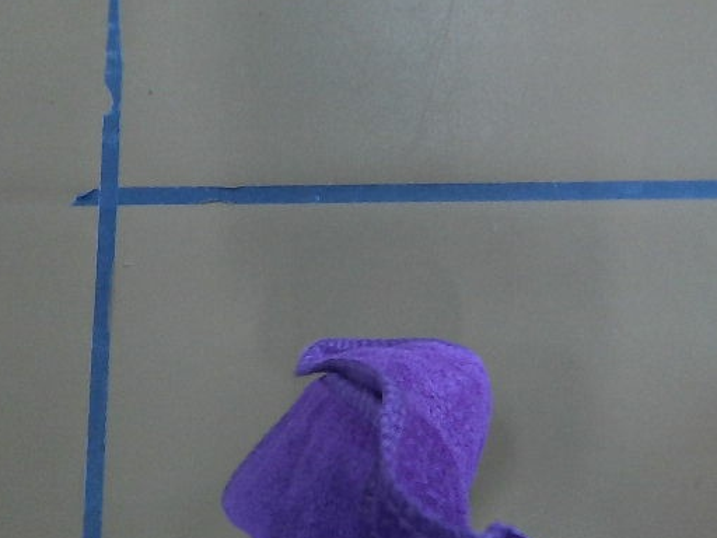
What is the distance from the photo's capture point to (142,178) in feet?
1.16

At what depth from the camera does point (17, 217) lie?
1.168 feet

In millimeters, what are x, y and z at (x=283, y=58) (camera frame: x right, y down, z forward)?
(-40, -114, 355)

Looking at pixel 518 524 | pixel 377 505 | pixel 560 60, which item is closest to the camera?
pixel 377 505

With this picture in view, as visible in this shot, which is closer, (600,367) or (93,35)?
(600,367)

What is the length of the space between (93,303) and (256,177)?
0.11 m

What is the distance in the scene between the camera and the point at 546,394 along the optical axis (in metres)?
0.33

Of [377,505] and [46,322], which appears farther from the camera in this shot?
[46,322]

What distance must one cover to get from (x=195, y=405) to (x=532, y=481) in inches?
7.01

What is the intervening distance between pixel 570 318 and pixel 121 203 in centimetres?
24.5

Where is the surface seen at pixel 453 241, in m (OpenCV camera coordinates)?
(0.050, -0.014, 0.340)

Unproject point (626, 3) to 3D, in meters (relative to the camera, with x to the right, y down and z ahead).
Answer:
(0.145, -0.144, 0.345)

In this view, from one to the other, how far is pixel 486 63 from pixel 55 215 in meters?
0.24

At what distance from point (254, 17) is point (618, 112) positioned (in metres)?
0.20

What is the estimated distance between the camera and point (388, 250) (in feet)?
1.12

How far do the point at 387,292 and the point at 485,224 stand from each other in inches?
2.48

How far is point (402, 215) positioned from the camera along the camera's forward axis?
1.127 ft

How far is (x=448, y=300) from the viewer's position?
337 mm

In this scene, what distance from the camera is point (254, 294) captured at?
1.131 ft

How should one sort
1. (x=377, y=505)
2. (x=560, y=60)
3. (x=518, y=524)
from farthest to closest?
(x=560, y=60), (x=518, y=524), (x=377, y=505)

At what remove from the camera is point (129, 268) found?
35.0 cm

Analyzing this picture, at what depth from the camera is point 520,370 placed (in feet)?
1.08
